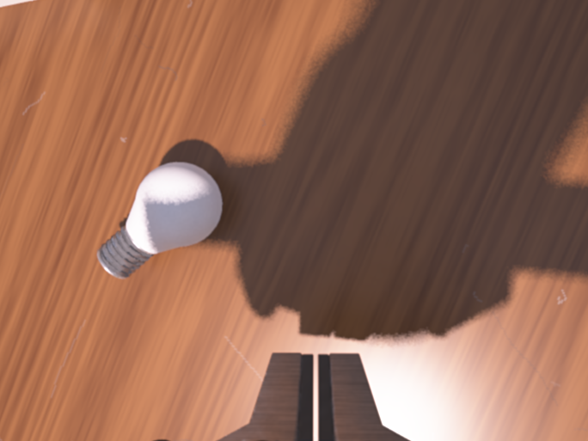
Which is further off, the surface at [62, 9] or the bulb at [163, 217]?
Answer:
The surface at [62, 9] is deeper.
What's the straight distance from the bulb at [163, 217] over to the surface at [403, 384] in centimeters?
Answer:
Approximately 8.0 cm.
Estimate the camera's range to the surface at [93, 229]. Use centimeters.
Answer:
About 15.7 cm from the camera.
How far is the surface at [62, 9] away from the surface at [256, 119] in centimeters?
Answer:
Close to 7.3 cm.
